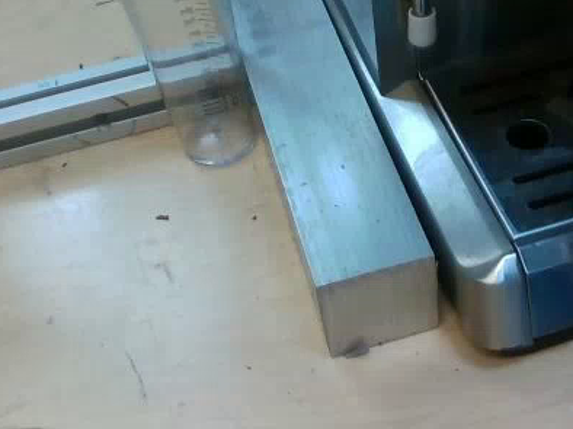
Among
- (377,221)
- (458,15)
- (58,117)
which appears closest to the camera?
(377,221)

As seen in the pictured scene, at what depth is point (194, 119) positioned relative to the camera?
464mm

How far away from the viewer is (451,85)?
0.412 m

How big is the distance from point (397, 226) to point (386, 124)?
2.57 inches

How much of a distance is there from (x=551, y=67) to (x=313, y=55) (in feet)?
0.389

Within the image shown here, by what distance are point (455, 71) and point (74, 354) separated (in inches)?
8.67

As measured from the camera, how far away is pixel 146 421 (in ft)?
1.252

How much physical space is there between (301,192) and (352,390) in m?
0.089

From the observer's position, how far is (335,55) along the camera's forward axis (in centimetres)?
45.3

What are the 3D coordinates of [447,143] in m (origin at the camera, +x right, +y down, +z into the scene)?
(0.071, -0.032, 0.390)

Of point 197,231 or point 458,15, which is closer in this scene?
point 458,15

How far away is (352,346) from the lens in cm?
38.5

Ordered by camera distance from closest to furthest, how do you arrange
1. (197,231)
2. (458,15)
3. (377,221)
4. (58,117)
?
1. (377,221)
2. (458,15)
3. (197,231)
4. (58,117)

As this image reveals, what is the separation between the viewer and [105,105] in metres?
0.499

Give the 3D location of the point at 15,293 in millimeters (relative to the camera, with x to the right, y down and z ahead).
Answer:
(-132, 39, 446)

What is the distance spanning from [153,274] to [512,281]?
7.24 inches

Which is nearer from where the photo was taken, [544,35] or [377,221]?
[377,221]

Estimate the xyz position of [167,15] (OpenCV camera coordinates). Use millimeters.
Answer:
(-52, -89, 414)

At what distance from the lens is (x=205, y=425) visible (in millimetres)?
375

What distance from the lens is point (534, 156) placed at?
0.373m

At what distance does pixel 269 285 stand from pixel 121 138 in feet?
0.477

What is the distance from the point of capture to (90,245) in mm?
460

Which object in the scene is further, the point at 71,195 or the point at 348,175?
the point at 71,195
